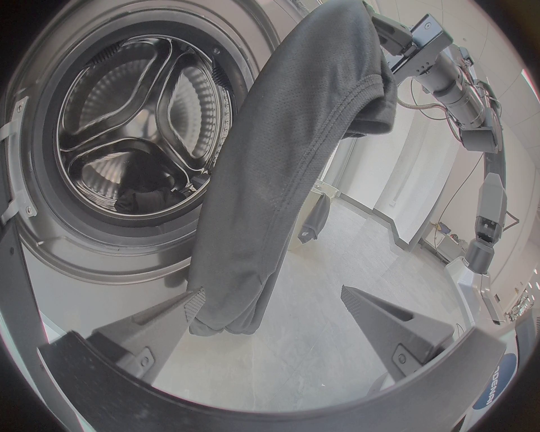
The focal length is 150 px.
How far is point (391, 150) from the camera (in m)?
1.600
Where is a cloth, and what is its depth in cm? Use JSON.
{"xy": [315, 221], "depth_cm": 62.2}
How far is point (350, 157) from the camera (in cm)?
196.8
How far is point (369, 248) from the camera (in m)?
1.059
